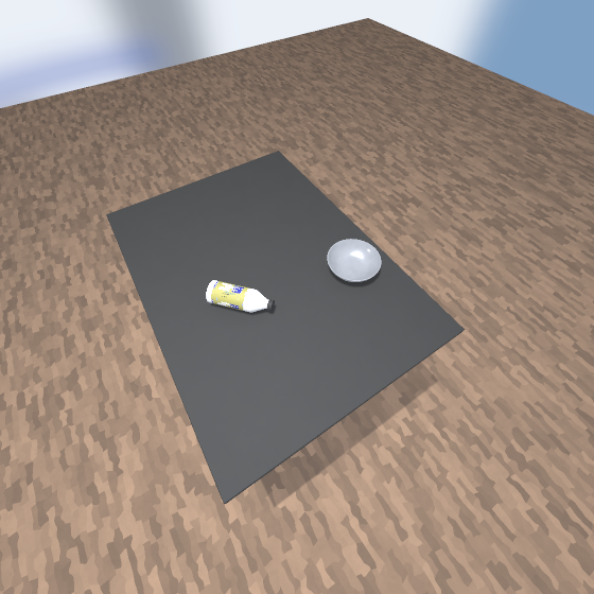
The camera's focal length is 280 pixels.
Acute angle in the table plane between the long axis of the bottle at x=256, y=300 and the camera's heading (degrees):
74 degrees
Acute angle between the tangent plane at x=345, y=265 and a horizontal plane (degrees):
1 degree
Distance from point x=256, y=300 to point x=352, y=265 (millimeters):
335 mm
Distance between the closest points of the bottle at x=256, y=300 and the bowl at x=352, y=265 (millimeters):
195 mm
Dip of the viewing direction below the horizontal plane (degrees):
59 degrees
